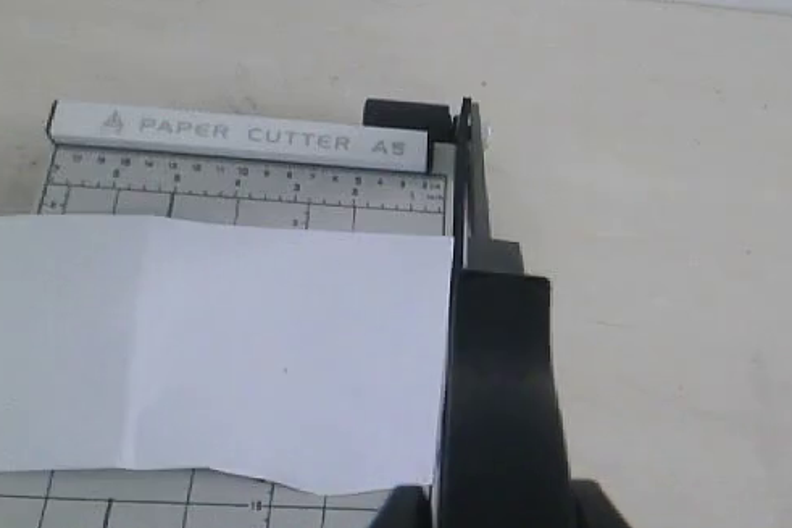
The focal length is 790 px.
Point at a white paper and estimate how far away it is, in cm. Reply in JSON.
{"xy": [147, 343], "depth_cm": 31.2}
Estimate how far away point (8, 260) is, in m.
0.322
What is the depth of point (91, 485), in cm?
29.4
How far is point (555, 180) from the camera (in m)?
0.405
